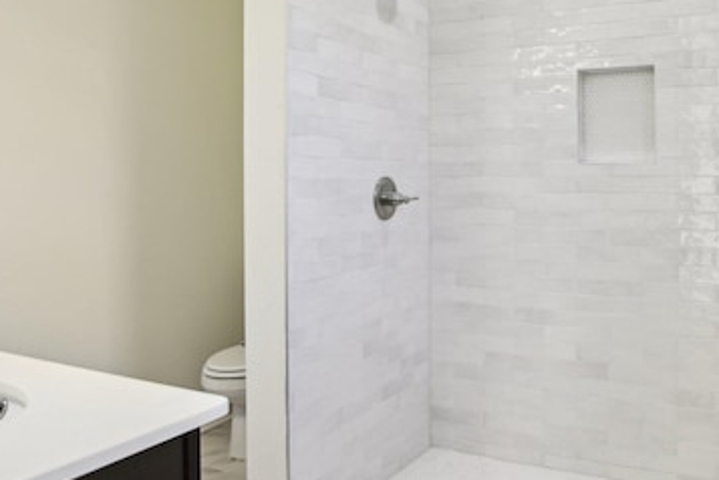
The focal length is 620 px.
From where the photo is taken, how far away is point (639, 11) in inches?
82.5

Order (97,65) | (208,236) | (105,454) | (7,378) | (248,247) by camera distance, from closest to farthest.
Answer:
(105,454), (7,378), (248,247), (97,65), (208,236)

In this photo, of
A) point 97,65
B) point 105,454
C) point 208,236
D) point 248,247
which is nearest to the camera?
point 105,454

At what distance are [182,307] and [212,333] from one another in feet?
0.70

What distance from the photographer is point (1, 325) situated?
2.26m

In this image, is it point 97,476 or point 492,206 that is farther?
point 492,206

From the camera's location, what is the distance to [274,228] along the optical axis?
2.00 metres

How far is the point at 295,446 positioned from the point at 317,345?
30cm

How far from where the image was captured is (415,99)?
2.52m

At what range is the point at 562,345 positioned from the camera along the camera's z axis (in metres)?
2.38

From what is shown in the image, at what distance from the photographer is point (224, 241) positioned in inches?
118

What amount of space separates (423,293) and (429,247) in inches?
7.7

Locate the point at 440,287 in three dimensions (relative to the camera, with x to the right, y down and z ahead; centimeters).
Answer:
(35, 20, 266)

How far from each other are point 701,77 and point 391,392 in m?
1.64

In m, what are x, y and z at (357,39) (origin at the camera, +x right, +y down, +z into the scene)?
(0.00, -0.72, 2.21)

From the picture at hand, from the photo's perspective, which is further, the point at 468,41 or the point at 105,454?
the point at 468,41

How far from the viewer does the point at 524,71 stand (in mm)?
2363

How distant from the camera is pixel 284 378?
6.65 feet

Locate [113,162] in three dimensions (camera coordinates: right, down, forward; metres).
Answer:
(-0.90, -0.30, 2.53)

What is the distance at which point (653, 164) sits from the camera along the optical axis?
2.13 meters

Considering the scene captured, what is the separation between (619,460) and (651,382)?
0.33m

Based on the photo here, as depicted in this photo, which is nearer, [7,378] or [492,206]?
[7,378]

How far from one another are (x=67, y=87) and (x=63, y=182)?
0.33 meters
